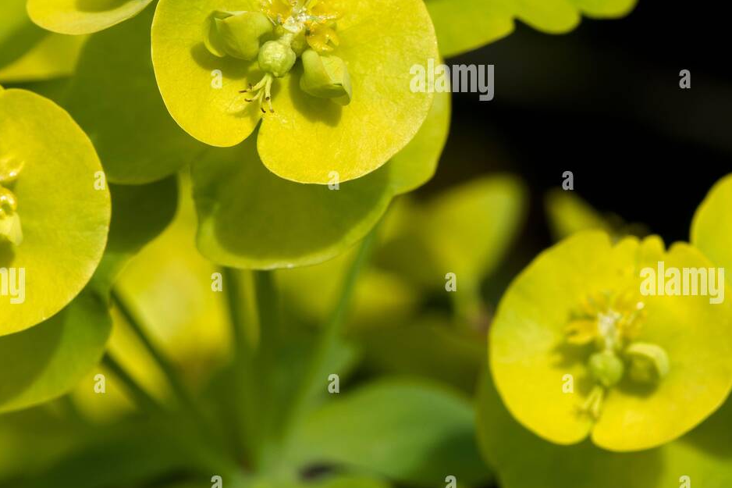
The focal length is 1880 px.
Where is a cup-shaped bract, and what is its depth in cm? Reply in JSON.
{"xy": [300, 18], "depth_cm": 12.2}
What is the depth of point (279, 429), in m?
0.156
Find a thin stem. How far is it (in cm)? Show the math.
Pixel: (325, 339)
Edge pixels: (284, 441), (373, 228)
Size in pixels = sqrt((373 - 284)^2 + (441 - 228)^2) = 231 px
Actual size ≈ 1.9 cm
Depth = focal length * actual size / size in pixels = 1880 * 1.9 / 231 = 15.5 cm
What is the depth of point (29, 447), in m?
0.168
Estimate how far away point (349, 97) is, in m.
0.122
